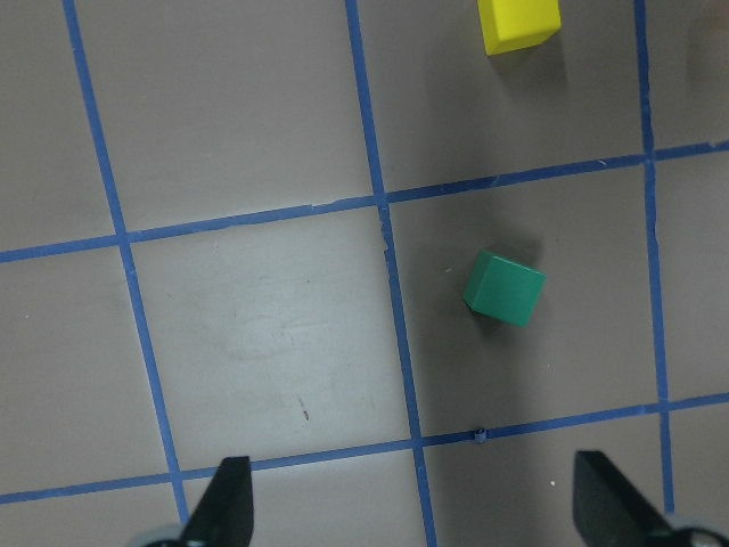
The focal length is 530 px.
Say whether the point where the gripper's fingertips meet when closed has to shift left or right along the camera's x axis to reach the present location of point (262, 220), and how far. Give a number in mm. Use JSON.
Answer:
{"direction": "left", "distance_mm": 109}

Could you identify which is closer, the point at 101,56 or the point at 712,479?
the point at 101,56

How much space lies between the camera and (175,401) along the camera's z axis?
51.0 centimetres

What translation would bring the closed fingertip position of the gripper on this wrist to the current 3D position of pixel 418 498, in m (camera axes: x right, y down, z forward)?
(0.037, 0.167, 0.366)

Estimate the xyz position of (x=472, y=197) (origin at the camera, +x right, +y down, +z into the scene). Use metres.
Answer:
(0.093, -0.068, 0.476)

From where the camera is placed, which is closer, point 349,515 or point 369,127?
point 369,127

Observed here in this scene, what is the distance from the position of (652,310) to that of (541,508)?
22.4 centimetres

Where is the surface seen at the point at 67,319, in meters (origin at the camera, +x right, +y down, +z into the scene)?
(-0.285, 0.044, 0.496)

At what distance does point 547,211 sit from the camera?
1.568 ft

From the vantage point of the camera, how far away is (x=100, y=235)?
483 mm

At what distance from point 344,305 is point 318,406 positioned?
0.338 ft

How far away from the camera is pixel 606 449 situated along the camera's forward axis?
0.516 m

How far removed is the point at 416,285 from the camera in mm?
490

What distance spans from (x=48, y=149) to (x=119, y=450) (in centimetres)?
29.2

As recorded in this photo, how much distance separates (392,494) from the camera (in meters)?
0.526

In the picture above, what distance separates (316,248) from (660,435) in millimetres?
380

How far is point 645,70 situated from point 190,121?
400 millimetres

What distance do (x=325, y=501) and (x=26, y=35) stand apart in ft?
1.668

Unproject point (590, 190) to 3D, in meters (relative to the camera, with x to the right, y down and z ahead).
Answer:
(0.199, -0.074, 0.474)

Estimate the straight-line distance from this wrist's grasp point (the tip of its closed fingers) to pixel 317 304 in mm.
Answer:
340

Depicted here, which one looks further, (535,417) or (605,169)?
(535,417)

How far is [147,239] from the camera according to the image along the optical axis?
484 millimetres

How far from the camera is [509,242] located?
483 mm

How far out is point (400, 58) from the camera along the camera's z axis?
1.497 ft

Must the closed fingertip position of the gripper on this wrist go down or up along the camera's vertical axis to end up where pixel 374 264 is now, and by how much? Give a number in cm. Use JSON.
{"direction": "up", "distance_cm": 6.5}
